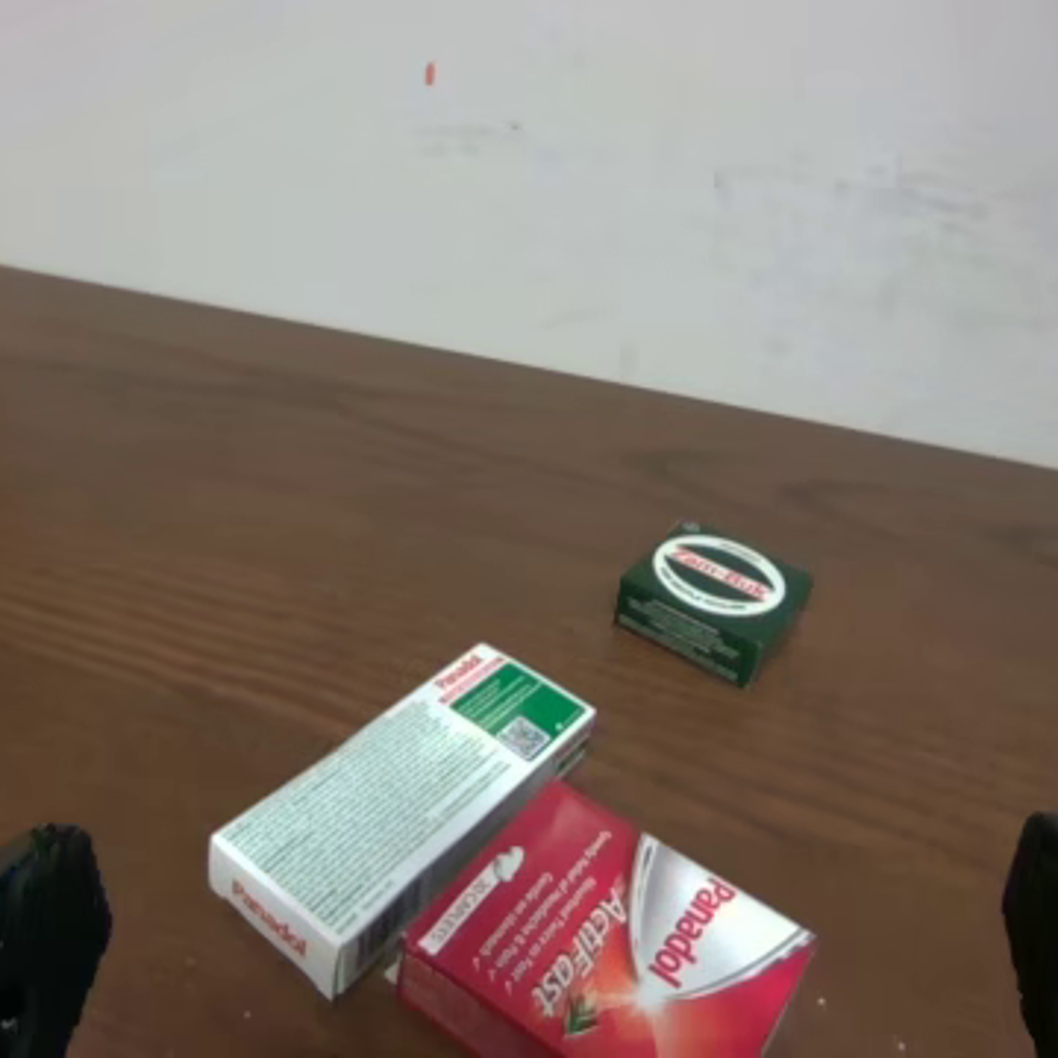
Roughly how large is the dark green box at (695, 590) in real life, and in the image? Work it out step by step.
Real span ~ 6.4 cm
Endpoints: (640, 562), (782, 634)
Span in the image = sqrt((782 - 640)**2 + (634 - 562)**2) = 159 px
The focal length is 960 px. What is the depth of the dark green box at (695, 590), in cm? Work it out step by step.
Distance = focal length * real span / span in the image = 960 * 6.4 / 159 = 38.6 cm
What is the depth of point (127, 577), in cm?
39.5
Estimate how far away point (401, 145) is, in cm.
57.2
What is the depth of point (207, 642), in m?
0.367
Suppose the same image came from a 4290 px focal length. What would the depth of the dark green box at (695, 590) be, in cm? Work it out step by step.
Distance = focal length * real span / span in the image = 4290 * 6.4 / 159 = 172.7 cm
